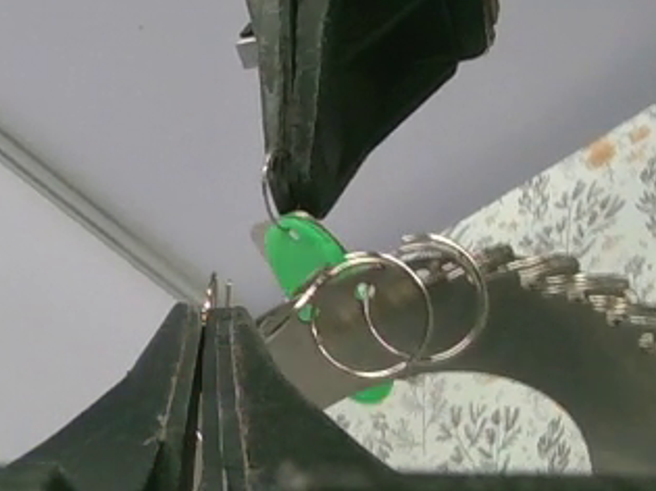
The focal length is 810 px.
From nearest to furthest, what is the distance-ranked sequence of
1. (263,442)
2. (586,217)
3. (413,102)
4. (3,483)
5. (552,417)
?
1. (3,483)
2. (263,442)
3. (413,102)
4. (552,417)
5. (586,217)

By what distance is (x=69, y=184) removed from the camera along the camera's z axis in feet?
3.251

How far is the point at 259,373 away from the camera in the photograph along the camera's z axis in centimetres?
10.7

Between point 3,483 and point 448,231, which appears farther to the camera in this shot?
point 448,231

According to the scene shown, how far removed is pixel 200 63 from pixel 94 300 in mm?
317

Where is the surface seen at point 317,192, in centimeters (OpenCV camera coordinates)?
(-0.3, -1.2, 18.1)

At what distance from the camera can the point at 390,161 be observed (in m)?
0.910

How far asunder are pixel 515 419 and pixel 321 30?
50.9 cm

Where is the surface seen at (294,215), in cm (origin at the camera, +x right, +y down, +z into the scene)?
(-0.8, -0.7, 17.9)

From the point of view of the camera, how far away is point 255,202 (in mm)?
974

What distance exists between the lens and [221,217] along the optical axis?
996mm

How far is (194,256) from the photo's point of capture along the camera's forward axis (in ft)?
3.425

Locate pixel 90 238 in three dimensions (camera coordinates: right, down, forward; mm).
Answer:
(-302, -9, 1003)

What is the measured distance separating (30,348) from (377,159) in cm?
43.7

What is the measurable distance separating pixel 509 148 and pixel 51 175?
0.541 metres

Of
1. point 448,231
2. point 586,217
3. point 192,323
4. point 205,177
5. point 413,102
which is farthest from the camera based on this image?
point 205,177

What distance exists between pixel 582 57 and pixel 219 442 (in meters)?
0.794

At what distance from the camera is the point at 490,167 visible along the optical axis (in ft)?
2.947

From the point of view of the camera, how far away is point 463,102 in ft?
2.804

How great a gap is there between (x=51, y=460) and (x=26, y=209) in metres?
0.938

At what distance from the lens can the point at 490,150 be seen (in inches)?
34.87

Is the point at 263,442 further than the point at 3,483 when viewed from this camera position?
Yes

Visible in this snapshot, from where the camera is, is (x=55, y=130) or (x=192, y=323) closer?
(x=192, y=323)
